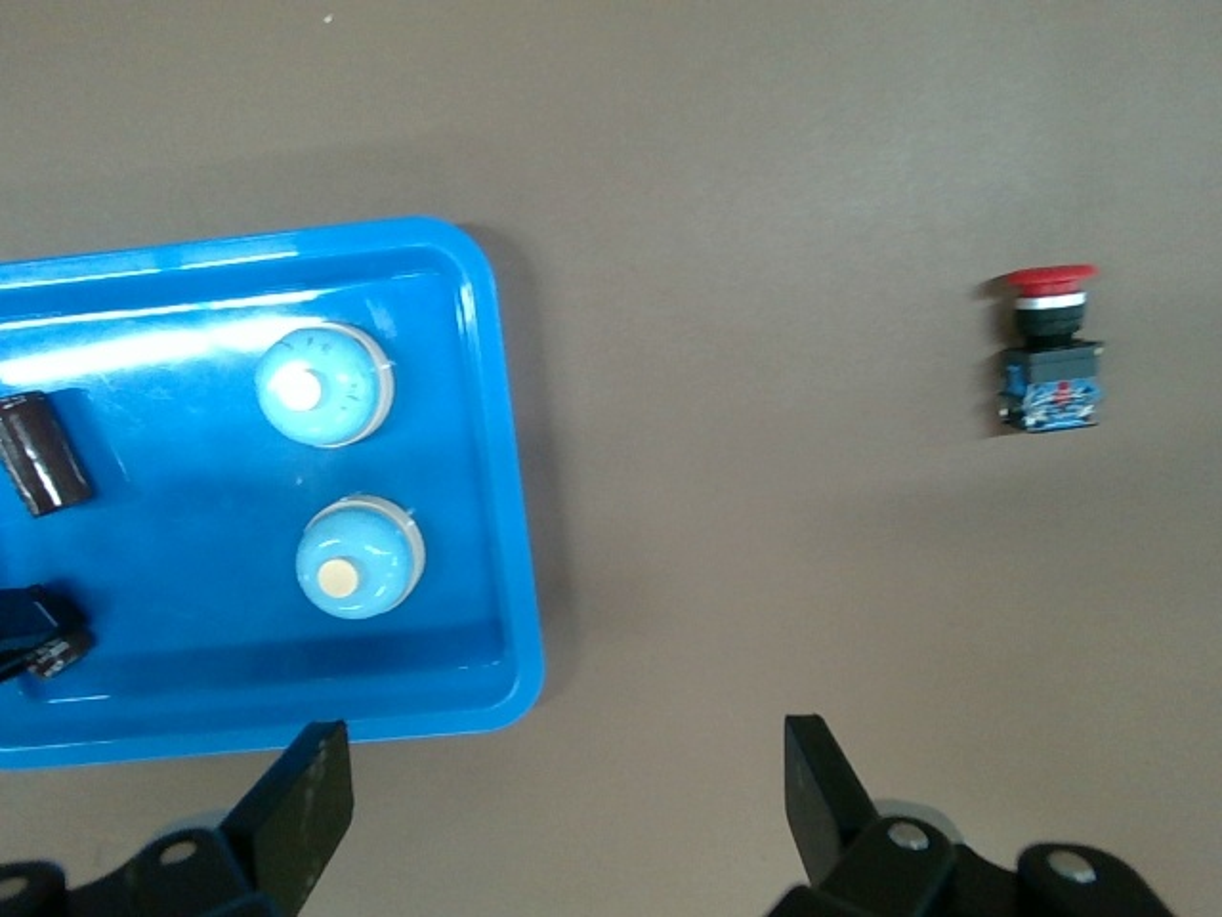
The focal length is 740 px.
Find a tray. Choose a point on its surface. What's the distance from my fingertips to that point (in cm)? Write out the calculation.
Where the fingertips would meet: pixel (566, 730), depth ~ 16.4 cm
Tray: pixel (214, 658), depth ~ 41.7 cm
Forward = object depth - fingertip depth = 41.7 - 16.4 = 25.3 cm
Right of the fingertips ~ -21.7 cm
Down from the fingertips ~ 5.2 cm
Distance = sqrt(forward**2 + right**2 + down**2) = sqrt(25.3**2 + (-21.7)**2 + 5.2**2) = 33.7 cm
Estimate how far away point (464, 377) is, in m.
0.384
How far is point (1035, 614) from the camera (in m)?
0.402
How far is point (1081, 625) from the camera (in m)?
0.402
